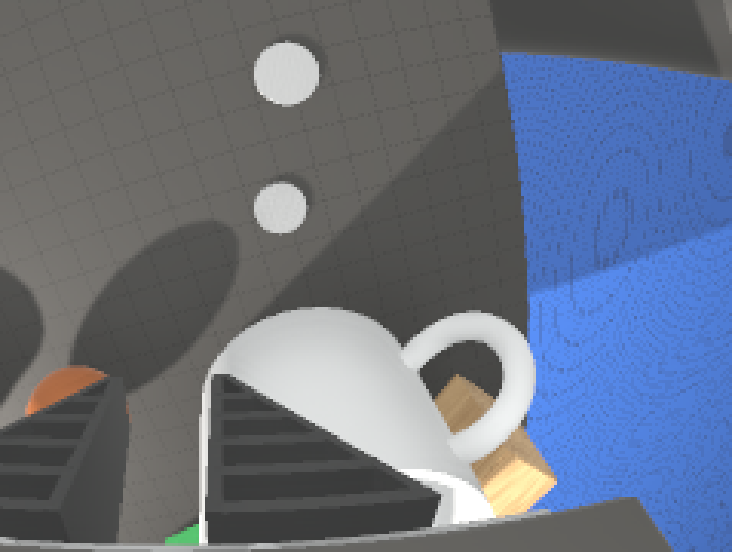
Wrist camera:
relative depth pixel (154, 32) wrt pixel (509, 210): -0.058 metres
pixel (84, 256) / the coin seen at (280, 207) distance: 0.072 metres
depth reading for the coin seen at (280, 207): 0.182 metres
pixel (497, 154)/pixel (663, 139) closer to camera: pixel (497, 154)
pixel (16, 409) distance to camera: 0.186 metres
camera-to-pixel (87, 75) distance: 0.149 metres
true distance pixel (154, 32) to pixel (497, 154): 0.128 metres
